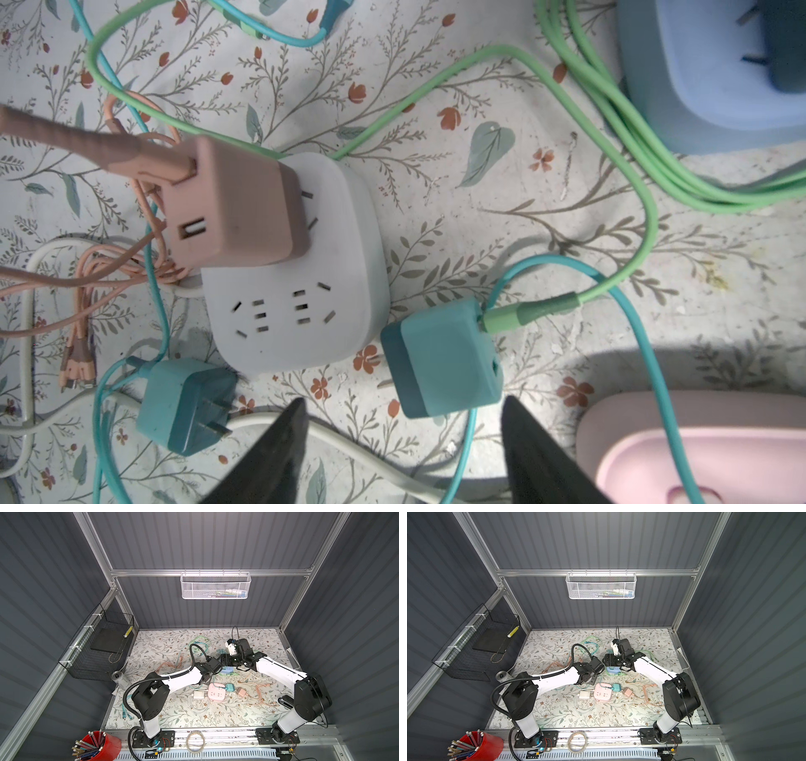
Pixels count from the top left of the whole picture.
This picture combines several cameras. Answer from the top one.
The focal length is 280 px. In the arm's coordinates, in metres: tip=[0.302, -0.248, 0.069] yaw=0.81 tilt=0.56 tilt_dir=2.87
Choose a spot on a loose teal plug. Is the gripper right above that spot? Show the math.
Loose teal plug: pixel (445, 357)
Spot straight below the gripper: (420, 379)
Error right in the picture ~ 0.012 m
Error up in the picture ~ 0.010 m
Picture right, in the arm's axes = (cos(yaw), sin(yaw)) = (cos(0.81), sin(0.81)) = (0.689, 0.724)
Picture up, in the arm's axes = (-sin(yaw), cos(yaw)) = (-0.724, 0.689)
Move = error right * picture right + error up * picture up = 0.012 * (0.689, 0.724) + 0.010 * (-0.724, 0.689) = (0.001, 0.016) m
New position = tip + move = (0.302, -0.248) + (0.001, 0.016) = (0.303, -0.232) m
Distance to move = sqrt(0.001**2 + 0.016**2) = 0.016 m
Lined up (within 0.02 m)? 0.016 < 0.02, so yes
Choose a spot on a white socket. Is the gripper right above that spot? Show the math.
White socket: pixel (305, 314)
Spot straight below the gripper: (420, 379)
Error right in the picture ~ -0.056 m
Error up in the picture ~ 0.024 m
Picture right, in the arm's axes = (cos(yaw), sin(yaw)) = (cos(0.81), sin(0.81)) = (0.689, 0.724)
Picture up, in the arm's axes = (-sin(yaw), cos(yaw)) = (-0.724, 0.689)
Move = error right * picture right + error up * picture up = -0.056 * (0.689, 0.724) + 0.024 * (-0.724, 0.689) = (-0.056, -0.024) m
New position = tip + move = (0.302, -0.248) + (-0.056, -0.024) = (0.246, -0.272) m
Distance to move = sqrt((-0.056)**2 + (-0.024)**2) = 0.061 m
Lined up (within 0.02 m)? 0.061 >= 0.02, so no
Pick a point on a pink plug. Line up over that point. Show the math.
Pink plug: pixel (227, 208)
Spot straight below the gripper: (420, 379)
Error right in the picture ~ -0.056 m
Error up in the picture ~ 0.064 m
Picture right, in the arm's axes = (cos(yaw), sin(yaw)) = (cos(0.81), sin(0.81)) = (0.689, 0.724)
Picture up, in the arm's axes = (-sin(yaw), cos(yaw)) = (-0.724, 0.689)
Move = error right * picture right + error up * picture up = -0.056 * (0.689, 0.724) + 0.064 * (-0.724, 0.689) = (-0.085, 0.004) m
New position = tip + move = (0.302, -0.248) + (-0.085, 0.004) = (0.217, -0.244) m
Distance to move = sqrt((-0.085)**2 + 0.004**2) = 0.085 m
Lined up already (within 0.02 m)? 0.085 >= 0.02, so no
